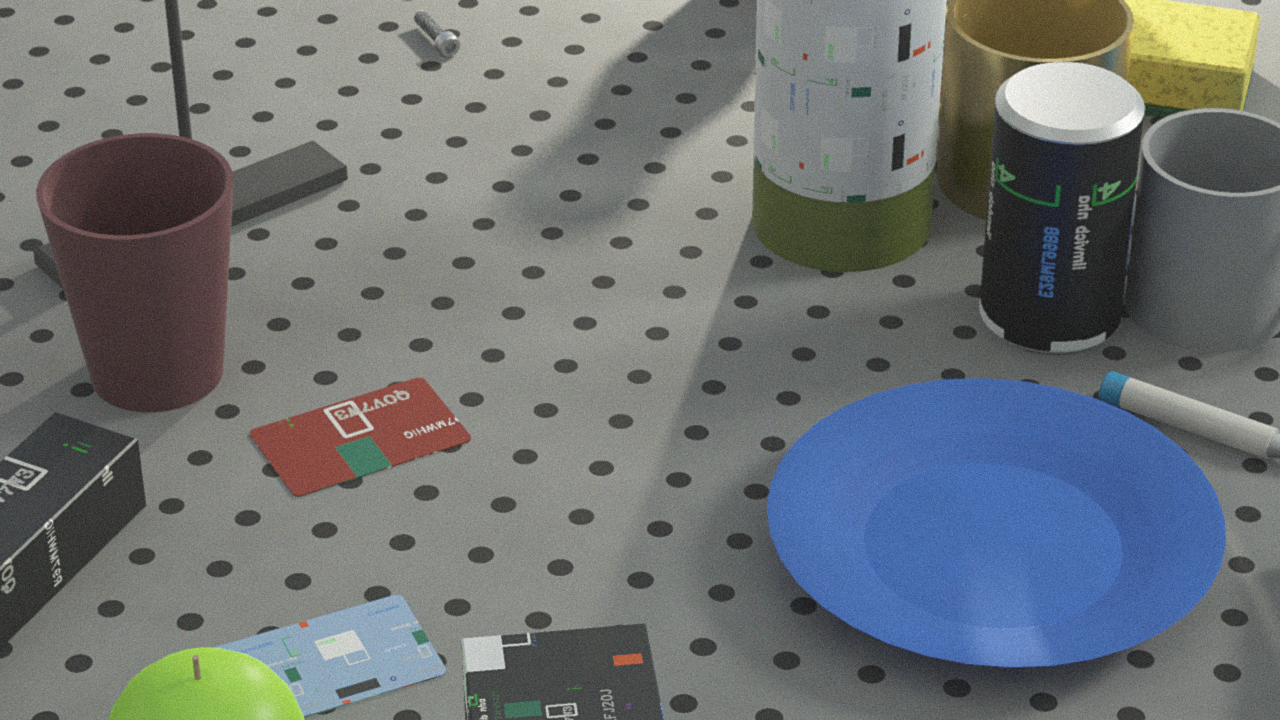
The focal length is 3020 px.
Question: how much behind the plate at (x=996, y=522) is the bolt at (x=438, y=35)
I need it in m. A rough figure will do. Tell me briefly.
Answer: The gap is 0.3 m.

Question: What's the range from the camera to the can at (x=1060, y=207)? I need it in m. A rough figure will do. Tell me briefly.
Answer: Roughly 1.3 m.

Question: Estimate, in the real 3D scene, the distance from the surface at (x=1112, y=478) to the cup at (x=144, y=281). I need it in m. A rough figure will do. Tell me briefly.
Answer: My estimate is 0.4 m.

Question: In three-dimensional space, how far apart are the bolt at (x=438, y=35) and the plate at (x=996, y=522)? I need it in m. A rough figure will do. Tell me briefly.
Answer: 0.5 m

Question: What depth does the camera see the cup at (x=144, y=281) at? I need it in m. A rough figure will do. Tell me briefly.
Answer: 1.3 m from the camera.

